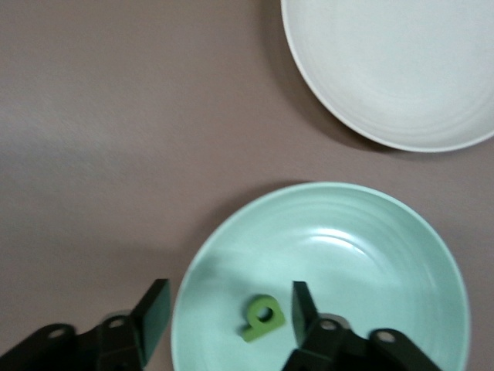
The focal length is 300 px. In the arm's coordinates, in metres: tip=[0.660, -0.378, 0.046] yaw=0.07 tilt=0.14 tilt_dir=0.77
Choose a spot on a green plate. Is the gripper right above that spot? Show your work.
Green plate: pixel (385, 232)
Where the gripper would land: (228, 279)
Offset right in the image: about 0.111 m
Offset up in the image: about 0.029 m
Image right, in the arm's axes = (cos(yaw), sin(yaw)) = (cos(0.07), sin(0.07)) = (0.998, 0.070)
Image up, in the arm's axes = (-sin(yaw), cos(yaw)) = (-0.070, 0.998)
Move = offset right * image right + offset up * image up = 0.111 * (0.998, 0.070) + 0.029 * (-0.070, 0.998) = (0.109, 0.037) m
Target = tip + move = (0.660, -0.378) + (0.109, 0.037) = (0.769, -0.341) m
Length of the move = sqrt(0.109^2 + 0.037^2) = 0.115 m
Lined up (within 0.02 m)? 0.115 >= 0.02, so no
